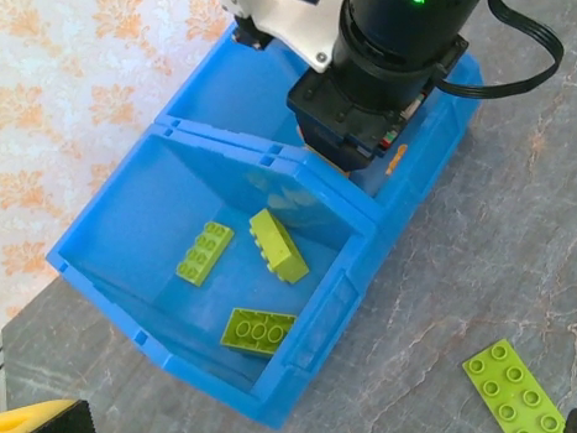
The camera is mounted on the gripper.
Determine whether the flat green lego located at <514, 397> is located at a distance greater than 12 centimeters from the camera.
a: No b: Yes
b: Yes
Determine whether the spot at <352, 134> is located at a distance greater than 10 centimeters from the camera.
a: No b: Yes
b: Yes
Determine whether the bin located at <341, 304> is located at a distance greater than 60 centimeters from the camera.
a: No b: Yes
a: No
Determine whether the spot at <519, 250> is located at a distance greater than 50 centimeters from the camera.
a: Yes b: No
b: No
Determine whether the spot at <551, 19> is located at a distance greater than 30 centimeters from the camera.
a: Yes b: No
a: Yes
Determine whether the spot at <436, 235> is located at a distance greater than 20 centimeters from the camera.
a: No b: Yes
b: Yes
